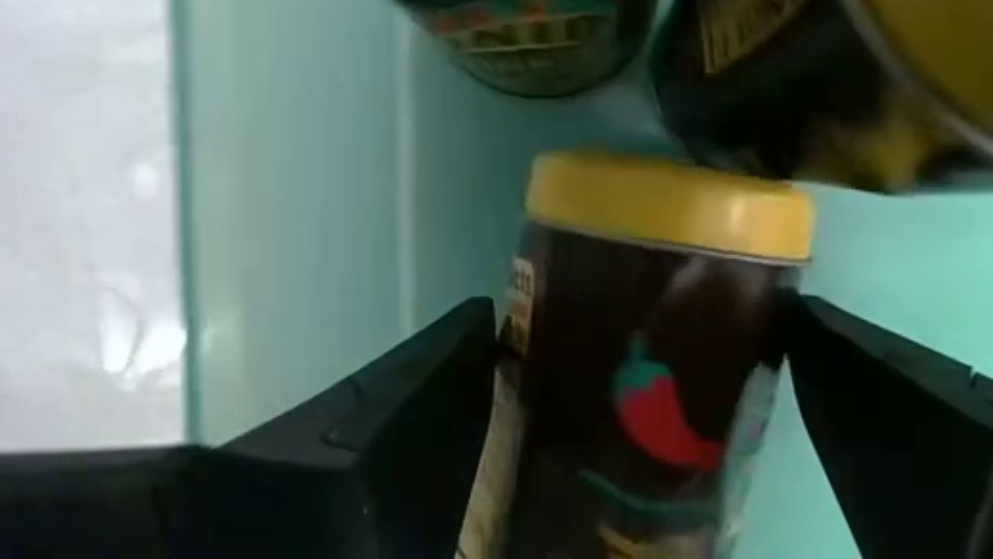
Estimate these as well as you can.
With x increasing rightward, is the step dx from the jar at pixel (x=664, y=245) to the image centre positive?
No.

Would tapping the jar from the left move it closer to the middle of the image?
No.

